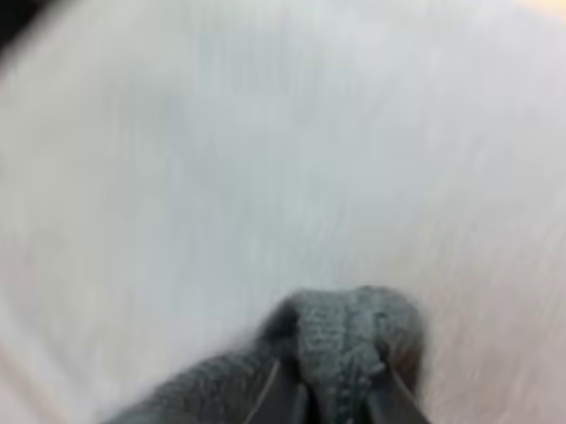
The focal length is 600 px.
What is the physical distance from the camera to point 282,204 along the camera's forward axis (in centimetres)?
47.7

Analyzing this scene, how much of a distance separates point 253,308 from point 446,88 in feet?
0.783

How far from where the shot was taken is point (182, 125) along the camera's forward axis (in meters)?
0.508

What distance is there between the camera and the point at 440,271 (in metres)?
0.443

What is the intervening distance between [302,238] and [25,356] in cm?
22.2

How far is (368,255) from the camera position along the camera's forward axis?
0.454 metres

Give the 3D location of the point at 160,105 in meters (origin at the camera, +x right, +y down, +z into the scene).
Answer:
(-0.104, -0.091, 0.518)

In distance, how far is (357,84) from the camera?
0.506m

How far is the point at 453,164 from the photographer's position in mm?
473

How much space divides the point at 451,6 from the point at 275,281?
282mm

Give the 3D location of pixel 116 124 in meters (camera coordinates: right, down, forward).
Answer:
(-0.140, -0.074, 0.516)

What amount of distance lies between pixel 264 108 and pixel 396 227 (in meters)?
0.150

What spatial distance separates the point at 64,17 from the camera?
1.814ft

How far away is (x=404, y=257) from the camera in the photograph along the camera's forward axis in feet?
1.480

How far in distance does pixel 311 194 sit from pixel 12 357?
0.254 metres

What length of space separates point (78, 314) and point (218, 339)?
0.366ft

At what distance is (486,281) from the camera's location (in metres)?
0.436

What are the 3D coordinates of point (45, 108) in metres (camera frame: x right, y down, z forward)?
(-0.203, -0.089, 0.527)
